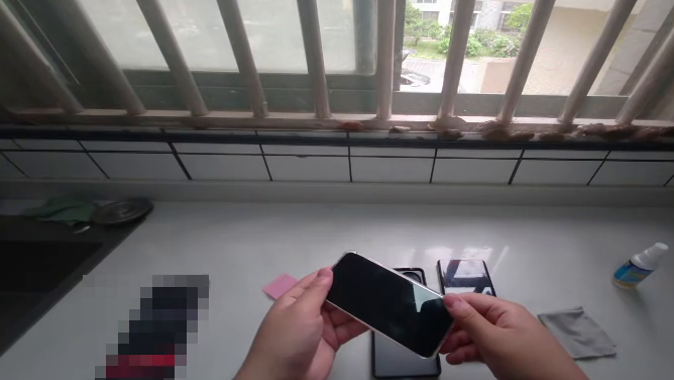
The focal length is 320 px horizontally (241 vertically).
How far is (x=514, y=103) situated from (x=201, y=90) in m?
0.50

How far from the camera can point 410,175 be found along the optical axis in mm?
1068

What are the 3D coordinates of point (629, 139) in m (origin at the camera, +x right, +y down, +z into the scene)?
(0.498, -0.114, 0.467)

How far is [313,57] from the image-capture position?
449mm

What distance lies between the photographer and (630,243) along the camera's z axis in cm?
49.8

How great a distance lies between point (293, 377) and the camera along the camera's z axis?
0.992 ft

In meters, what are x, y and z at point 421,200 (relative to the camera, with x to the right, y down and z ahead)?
(0.164, 0.025, 0.603)

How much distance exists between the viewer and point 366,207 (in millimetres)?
617

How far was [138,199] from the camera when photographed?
0.70 m

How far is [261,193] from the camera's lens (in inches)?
25.56

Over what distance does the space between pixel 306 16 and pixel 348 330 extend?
500 mm

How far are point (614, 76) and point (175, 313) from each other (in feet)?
3.29

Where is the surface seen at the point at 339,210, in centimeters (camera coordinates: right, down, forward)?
(1.0, 5.1, 63.3)

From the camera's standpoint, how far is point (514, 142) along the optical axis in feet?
1.64

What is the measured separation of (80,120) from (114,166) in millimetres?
318

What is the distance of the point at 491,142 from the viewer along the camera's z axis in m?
0.50
